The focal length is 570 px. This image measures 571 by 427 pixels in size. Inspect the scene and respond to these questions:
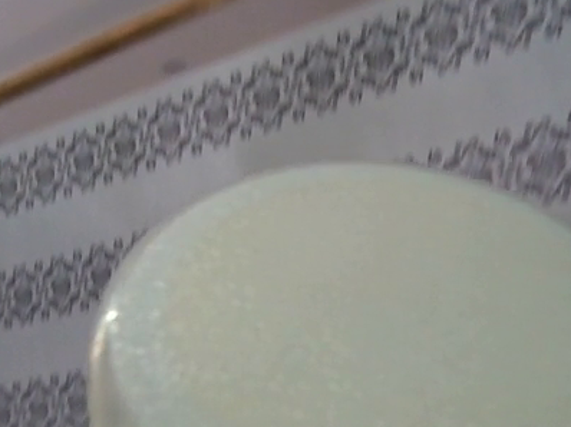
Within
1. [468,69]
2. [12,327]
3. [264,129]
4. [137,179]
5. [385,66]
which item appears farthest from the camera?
[12,327]

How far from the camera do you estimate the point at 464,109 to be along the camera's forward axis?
1.611 ft

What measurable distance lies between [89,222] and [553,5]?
520mm

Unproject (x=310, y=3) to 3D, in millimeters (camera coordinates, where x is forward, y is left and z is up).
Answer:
(1575, -71, 575)

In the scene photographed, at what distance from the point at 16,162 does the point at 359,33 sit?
44.4cm

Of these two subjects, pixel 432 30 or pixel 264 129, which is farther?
pixel 264 129

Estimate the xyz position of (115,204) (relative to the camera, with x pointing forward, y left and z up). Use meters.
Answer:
(0.644, 0.188, 0.010)

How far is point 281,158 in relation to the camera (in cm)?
56.3

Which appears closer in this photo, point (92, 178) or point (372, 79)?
point (372, 79)

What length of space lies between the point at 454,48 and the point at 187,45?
1343mm

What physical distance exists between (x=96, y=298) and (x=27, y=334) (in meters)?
0.111

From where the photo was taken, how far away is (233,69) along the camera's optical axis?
0.592m

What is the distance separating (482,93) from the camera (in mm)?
484

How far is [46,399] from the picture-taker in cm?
66.3

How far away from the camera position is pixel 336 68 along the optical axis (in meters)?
0.545

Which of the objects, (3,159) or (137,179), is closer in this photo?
(137,179)

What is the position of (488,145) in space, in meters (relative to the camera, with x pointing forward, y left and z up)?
(0.479, -0.175, 0.059)

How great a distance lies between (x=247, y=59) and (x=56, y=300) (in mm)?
352

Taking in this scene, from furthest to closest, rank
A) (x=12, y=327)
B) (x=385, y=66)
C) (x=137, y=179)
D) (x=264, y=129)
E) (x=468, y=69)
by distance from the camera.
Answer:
(x=12, y=327) > (x=137, y=179) > (x=264, y=129) > (x=385, y=66) > (x=468, y=69)

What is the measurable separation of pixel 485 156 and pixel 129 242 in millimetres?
384

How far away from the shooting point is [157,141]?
2.054 feet

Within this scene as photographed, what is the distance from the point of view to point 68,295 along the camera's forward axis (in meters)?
0.662

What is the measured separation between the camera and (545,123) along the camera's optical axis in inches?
18.08
